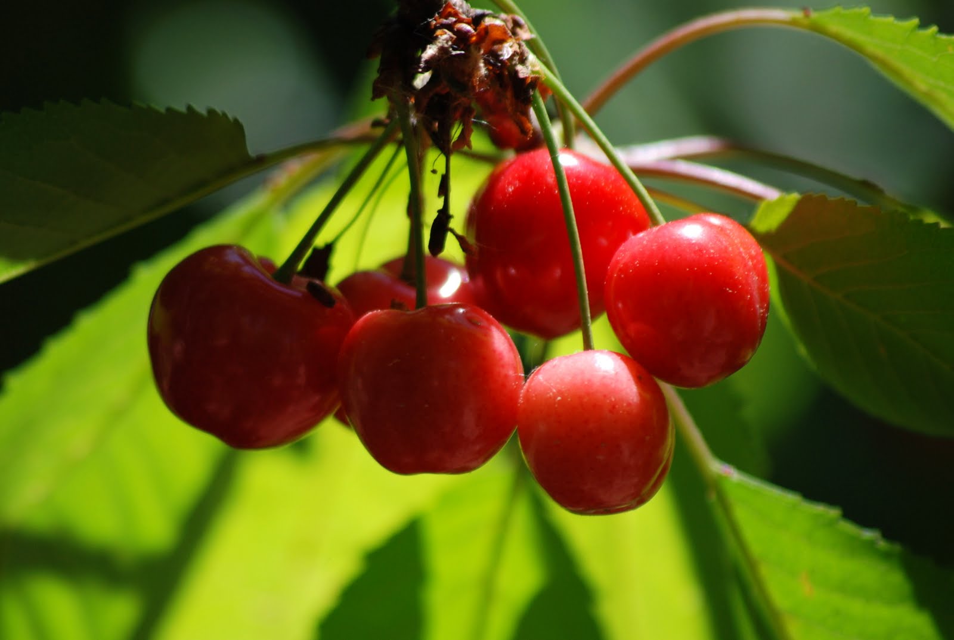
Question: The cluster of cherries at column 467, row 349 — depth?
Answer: about 5.5 inches

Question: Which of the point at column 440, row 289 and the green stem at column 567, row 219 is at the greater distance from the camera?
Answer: the point at column 440, row 289

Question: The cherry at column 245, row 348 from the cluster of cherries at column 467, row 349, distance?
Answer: about 0.9 inches

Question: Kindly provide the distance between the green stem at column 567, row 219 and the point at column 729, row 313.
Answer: about 0.7 inches

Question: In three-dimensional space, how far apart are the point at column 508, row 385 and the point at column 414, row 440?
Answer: about 0.4 inches

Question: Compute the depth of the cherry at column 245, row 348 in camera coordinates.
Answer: about 5.6 inches

